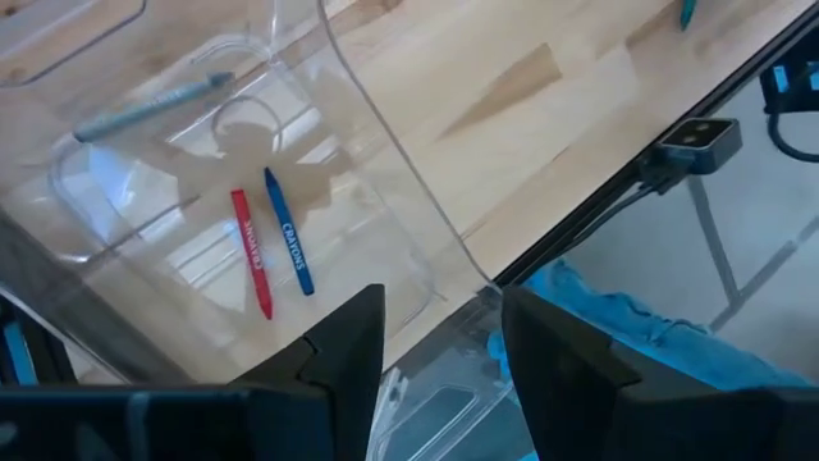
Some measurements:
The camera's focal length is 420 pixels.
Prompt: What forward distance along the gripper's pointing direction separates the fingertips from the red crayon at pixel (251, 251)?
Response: Approx. 156 mm.

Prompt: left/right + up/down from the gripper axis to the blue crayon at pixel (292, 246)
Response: 92 mm to the left, 48 mm down.

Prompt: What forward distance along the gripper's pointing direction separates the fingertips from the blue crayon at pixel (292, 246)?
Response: Approx. 164 mm.

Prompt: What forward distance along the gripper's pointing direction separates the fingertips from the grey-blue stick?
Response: Approx. 154 mm.

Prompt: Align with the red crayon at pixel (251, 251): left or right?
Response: Left.

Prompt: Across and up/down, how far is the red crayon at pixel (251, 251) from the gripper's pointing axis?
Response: 117 mm to the left, 49 mm down.

